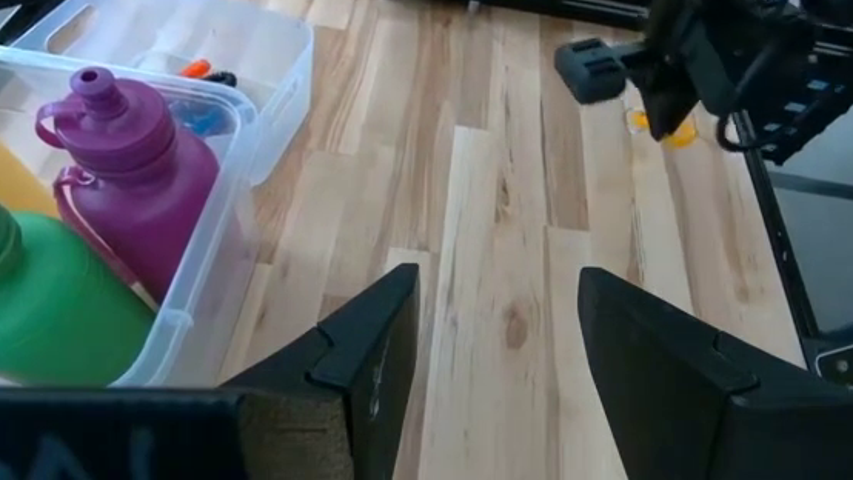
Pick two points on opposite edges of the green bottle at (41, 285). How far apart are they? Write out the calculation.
Physical span ≈ 7.2 cm
Opposite edges: (3, 375), (67, 227)
Span in the image = √((67 − 3)² + (375 − 227)²) = 161 px
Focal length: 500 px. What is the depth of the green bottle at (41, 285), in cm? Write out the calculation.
Depth = focal length × physical span / span in the image = 500 × 7.2 / 161 = 22.4 cm
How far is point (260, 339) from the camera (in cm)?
36.2
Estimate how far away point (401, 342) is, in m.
0.084
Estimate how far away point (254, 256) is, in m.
0.393
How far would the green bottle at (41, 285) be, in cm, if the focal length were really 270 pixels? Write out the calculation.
Depth = focal length × physical span / span in the image = 270 × 7.2 / 161 = 12.1 cm
